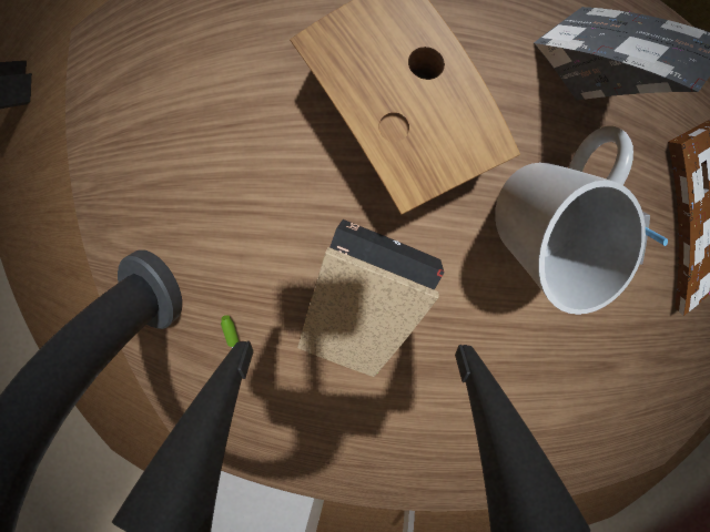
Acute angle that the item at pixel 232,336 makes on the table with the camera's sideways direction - 88°
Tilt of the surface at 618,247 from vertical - 0°
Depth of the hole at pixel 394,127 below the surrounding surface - 3mm
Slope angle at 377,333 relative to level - 15°
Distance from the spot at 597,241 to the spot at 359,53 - 185mm
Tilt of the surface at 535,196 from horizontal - 90°
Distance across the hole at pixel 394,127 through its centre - 15mm
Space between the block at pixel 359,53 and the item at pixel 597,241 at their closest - 22mm
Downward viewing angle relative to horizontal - 64°
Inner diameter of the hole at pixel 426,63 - 18mm
